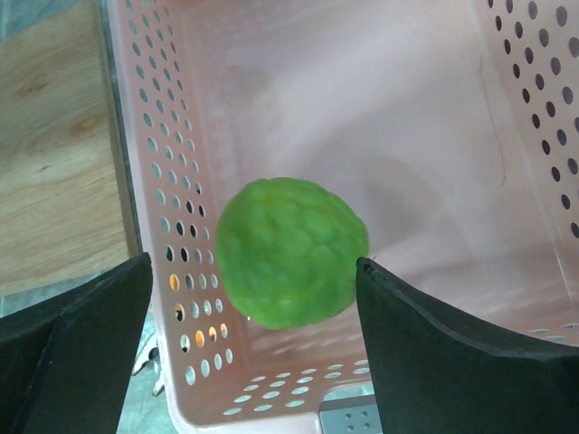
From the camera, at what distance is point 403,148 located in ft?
0.806

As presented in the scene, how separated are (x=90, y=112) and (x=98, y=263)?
0.118 meters

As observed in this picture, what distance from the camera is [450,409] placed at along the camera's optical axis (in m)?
0.073

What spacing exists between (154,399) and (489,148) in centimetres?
27.6

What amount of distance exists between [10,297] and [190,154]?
207 mm

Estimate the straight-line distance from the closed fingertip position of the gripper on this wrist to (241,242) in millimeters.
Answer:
28

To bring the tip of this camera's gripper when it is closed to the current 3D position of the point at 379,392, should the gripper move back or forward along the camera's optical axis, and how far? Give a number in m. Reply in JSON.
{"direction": "back", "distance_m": 0.032}

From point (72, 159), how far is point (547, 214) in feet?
1.061

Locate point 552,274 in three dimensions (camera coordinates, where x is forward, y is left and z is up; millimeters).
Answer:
(222, -143, -31)

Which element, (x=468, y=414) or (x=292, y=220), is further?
(x=292, y=220)

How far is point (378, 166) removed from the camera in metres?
0.248

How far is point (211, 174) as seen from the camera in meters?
0.269

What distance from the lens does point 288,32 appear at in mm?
271

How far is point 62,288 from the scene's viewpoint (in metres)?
0.294

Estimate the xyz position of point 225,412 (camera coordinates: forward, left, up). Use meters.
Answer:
(0.174, 0.029, -0.088)

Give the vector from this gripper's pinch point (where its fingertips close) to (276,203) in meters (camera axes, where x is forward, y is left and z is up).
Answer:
(0.027, -0.008, 0.024)

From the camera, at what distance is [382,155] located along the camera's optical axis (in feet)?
0.814

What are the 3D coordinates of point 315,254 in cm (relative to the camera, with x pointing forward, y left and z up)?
(17.3, -1.1, -1.6)

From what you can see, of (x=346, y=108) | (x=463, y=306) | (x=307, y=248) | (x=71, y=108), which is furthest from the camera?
(x=71, y=108)

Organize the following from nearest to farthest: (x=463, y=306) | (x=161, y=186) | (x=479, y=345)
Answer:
1. (x=479, y=345)
2. (x=161, y=186)
3. (x=463, y=306)

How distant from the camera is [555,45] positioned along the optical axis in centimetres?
18.1

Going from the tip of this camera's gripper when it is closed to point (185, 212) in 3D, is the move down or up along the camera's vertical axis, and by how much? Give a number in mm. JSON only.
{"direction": "up", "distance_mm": 20}

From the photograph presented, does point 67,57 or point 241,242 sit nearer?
point 241,242

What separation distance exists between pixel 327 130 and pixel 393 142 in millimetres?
42

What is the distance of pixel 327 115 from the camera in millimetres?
259

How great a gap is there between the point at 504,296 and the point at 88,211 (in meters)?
0.285
